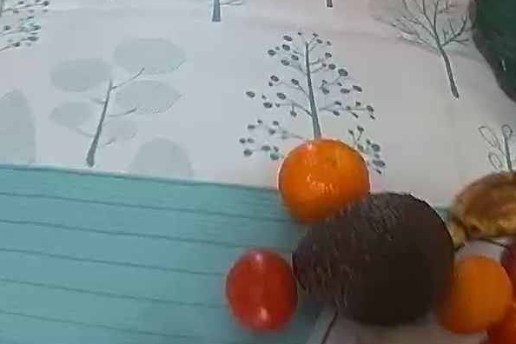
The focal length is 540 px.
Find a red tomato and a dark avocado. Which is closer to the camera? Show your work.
Red tomato: at (259, 286), depth ≈ 23.3 cm
Dark avocado: at (379, 262), depth ≈ 21.0 cm
Compare the depths: 21.0 < 23.3
Closer: dark avocado
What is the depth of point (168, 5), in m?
0.358
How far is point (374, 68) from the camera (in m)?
0.330
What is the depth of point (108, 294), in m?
0.259
